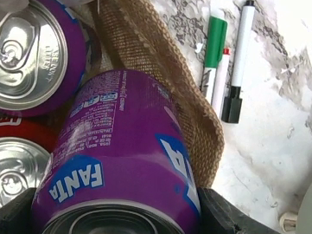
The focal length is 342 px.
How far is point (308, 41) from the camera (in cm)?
30.9
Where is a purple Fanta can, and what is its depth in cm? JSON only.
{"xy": [117, 167], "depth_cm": 11.2}
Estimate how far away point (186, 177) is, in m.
0.126
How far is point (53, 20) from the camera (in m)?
0.158
